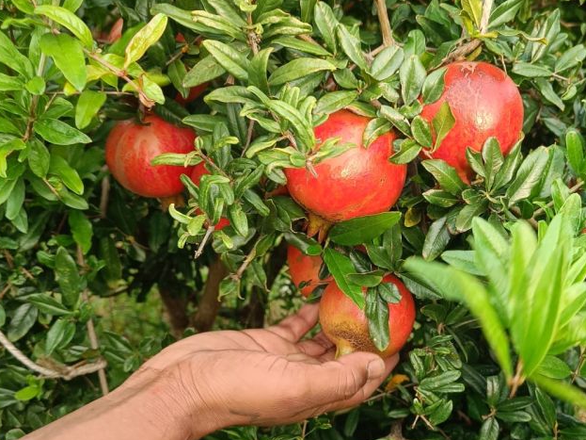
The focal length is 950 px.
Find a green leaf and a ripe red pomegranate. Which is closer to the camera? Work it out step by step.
Green leaf: at (580, 399), depth ≈ 43.7 cm
Ripe red pomegranate: at (477, 111), depth ≈ 65.1 cm
Depths: 43.7 < 65.1
Closer: green leaf
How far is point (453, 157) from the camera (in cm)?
66.6
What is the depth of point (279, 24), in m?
0.64
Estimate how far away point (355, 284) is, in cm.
68.3
